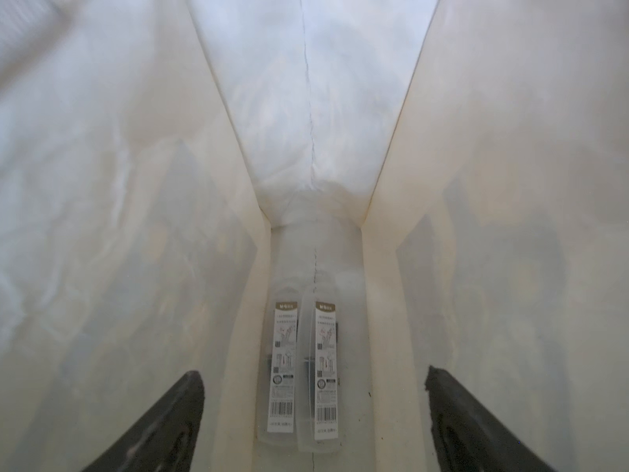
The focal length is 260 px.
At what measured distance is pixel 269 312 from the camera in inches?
11.36

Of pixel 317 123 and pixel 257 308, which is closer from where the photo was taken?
pixel 317 123

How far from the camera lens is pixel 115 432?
0.374 ft

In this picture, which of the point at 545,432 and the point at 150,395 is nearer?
the point at 545,432

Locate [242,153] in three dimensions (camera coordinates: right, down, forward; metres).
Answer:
(-0.059, -0.064, 0.218)

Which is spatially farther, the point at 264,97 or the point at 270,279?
the point at 270,279

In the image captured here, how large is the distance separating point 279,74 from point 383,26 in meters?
0.068

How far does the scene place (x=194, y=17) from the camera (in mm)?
132

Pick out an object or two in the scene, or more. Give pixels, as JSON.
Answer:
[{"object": "cream walls", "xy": [103, 205]}]

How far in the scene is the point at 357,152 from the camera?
22.5cm

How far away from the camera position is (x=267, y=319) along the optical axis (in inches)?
11.26

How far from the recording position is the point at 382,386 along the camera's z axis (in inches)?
9.52

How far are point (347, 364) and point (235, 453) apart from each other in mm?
116

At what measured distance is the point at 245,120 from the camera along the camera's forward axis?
0.638 feet

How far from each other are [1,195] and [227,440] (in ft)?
0.688

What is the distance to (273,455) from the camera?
0.768 feet

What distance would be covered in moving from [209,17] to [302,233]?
223mm

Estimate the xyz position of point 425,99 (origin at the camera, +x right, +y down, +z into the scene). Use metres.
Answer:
(0.067, -0.077, 0.159)
